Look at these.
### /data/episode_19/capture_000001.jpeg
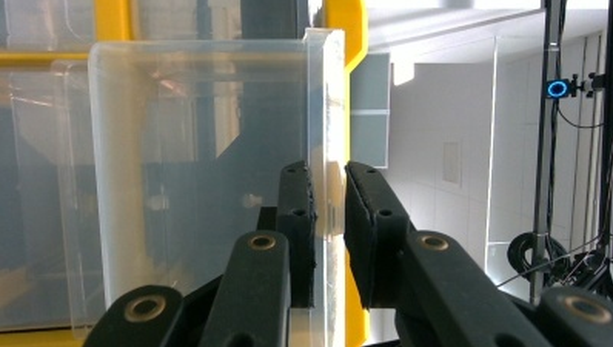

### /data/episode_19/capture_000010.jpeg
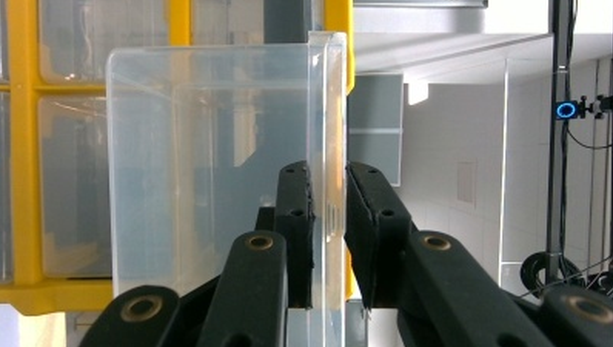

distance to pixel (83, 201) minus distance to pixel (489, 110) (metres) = -2.0
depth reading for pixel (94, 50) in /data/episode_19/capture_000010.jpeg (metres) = 0.2
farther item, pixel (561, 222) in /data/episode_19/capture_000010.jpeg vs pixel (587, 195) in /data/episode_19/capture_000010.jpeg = pixel (587, 195) in /data/episode_19/capture_000010.jpeg
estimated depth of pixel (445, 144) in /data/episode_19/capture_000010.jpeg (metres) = 2.6
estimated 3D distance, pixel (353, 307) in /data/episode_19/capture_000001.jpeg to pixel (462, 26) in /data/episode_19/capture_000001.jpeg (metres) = 1.7
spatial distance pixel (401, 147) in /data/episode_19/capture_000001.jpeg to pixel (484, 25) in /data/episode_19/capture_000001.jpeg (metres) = 1.4
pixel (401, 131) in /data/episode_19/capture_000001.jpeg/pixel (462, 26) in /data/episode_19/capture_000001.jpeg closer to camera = pixel (462, 26) in /data/episode_19/capture_000001.jpeg
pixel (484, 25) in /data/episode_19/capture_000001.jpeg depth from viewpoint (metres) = 1.5
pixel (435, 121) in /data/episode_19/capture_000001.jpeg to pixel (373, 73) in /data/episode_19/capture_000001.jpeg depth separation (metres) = 0.4
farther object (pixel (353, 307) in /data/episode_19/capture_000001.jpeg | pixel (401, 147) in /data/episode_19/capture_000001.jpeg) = pixel (401, 147) in /data/episode_19/capture_000001.jpeg
